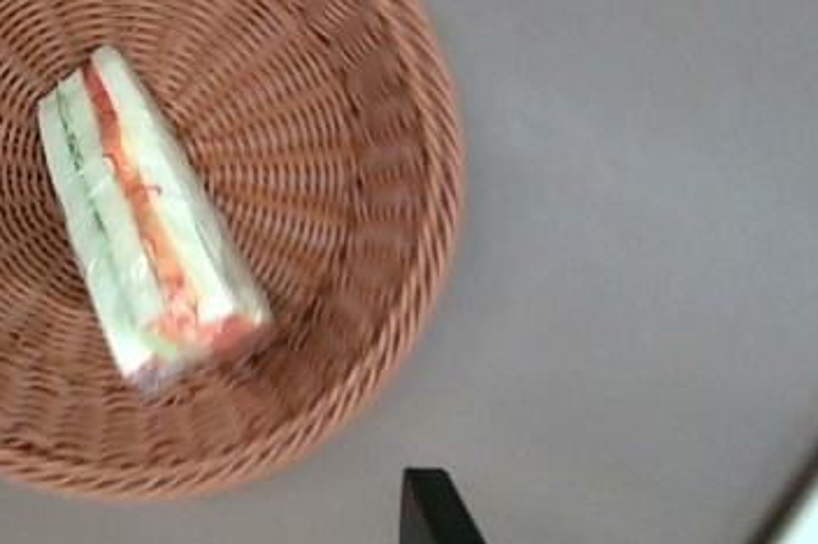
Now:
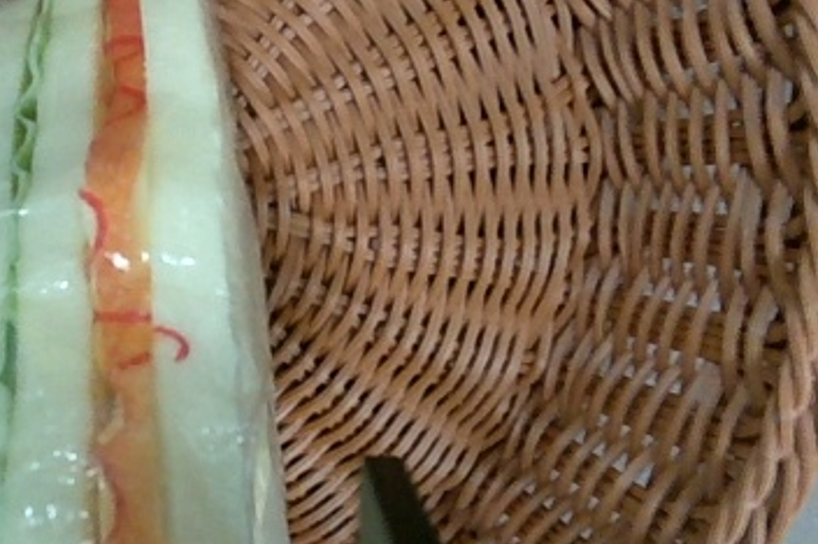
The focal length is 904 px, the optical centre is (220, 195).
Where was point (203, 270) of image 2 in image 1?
[157, 161]
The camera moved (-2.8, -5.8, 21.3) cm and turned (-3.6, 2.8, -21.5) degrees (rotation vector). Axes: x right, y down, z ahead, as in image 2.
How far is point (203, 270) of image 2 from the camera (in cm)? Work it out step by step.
Match in image 1: (157, 161)
Lens distortion: small
With the camera's turn undone = (157, 161) rotated by (3.6, -2.8, 21.5) degrees = (141, 76)
Disparity in y = 76 - 270 = -194 px
Pixels from centre = 76 - 195 = -119 px
Depth = (focal length * move down - pixels from centre * move ahead) / disparity = (904 * (-5.8) - (-119) * 21.3) / (-194) = (-5243.2 - (-2534.7)) / (-194) = -2708.5 / (-194) = 14.0 cm
